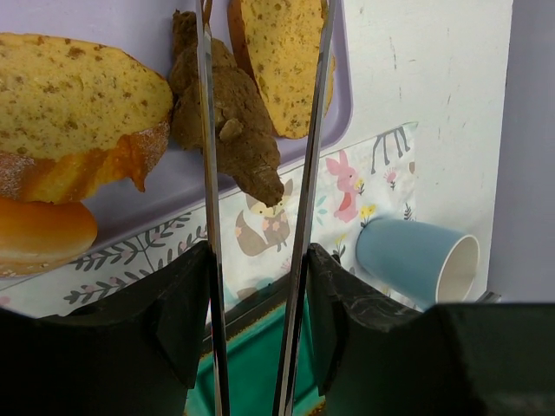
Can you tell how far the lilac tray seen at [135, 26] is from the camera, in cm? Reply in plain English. From where the picture was taken, the lilac tray seen at [135, 26] is about 20.1 centimeters away.
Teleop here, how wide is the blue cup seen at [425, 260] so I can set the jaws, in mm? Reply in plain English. The span of the blue cup seen at [425, 260] from edge to edge is 77 millimeters.
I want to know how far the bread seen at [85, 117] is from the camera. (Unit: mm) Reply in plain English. The bread seen at [85, 117] lies at roughly 163 millimeters from the camera.
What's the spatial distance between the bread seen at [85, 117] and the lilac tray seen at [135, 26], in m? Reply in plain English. The distance from the bread seen at [85, 117] to the lilac tray seen at [135, 26] is 0.075 meters.
